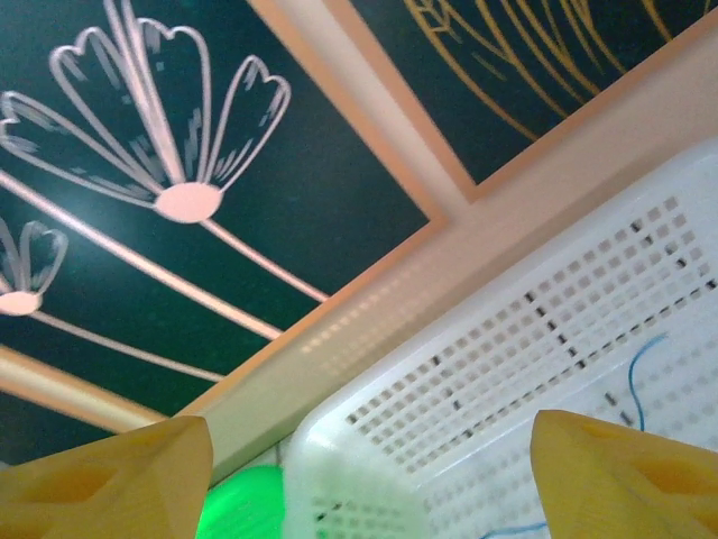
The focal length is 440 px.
depth to the surface at column 384, row 82: 27.5 centimeters.
less depth (the surface at column 476, row 192 vs the surface at column 641, row 466): The surface at column 641, row 466.
measured depth of the surface at column 18, row 143: 25.5 centimeters.
the surface at column 333, row 153 distance to camera: 29.6 centimeters.
distance camera to the surface at column 29, row 71: 23.6 centimeters.
dist the surface at column 476, row 192 to the surface at column 18, row 143: 29.9 centimeters.
Euclidean distance the surface at column 305, row 203 to the surface at column 29, row 71: 17.0 centimeters.
